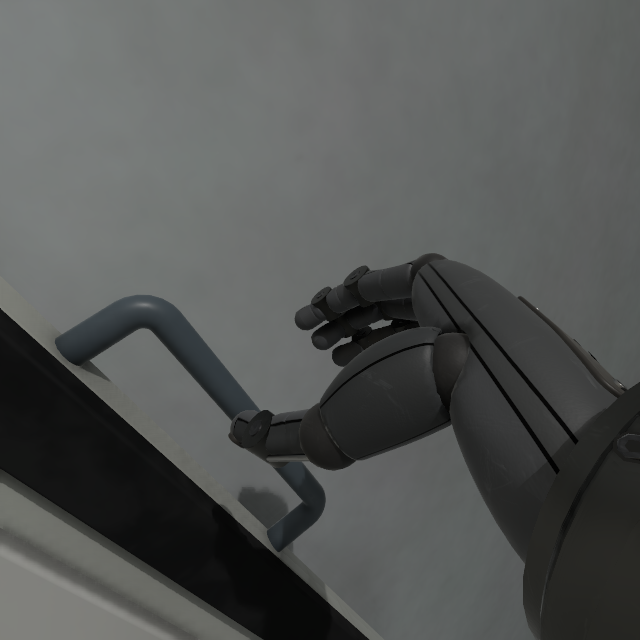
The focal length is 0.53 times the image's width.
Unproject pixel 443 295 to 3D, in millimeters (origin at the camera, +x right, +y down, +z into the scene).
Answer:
(33, -6, 93)

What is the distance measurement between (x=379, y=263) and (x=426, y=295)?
26.5 centimetres

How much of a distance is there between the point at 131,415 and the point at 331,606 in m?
0.221

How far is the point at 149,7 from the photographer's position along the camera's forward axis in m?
0.220

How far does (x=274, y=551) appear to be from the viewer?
0.230m

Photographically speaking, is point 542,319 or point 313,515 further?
point 313,515

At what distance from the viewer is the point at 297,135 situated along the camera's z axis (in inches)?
11.22

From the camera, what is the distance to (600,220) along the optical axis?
0.565 m

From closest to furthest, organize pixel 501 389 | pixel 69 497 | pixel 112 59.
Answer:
pixel 501 389 < pixel 69 497 < pixel 112 59

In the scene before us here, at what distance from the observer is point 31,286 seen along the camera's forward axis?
22.1cm

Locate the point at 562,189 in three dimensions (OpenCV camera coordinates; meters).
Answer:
(0.339, -0.183, 0.491)

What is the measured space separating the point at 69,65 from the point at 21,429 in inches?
8.17

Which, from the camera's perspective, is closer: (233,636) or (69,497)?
(69,497)

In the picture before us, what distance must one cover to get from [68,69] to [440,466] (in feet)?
1.817

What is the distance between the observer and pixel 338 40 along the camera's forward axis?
0.285 metres

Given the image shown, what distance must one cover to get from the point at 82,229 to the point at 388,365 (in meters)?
0.235

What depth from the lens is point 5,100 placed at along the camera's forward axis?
0.646 ft

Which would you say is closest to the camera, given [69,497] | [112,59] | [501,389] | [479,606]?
[501,389]

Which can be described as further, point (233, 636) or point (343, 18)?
point (343, 18)

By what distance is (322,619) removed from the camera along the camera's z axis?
24.9 cm

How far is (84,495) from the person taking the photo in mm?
154

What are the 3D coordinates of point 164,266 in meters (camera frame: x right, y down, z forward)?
(-0.114, -0.039, 0.257)

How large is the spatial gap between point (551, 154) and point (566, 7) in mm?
158
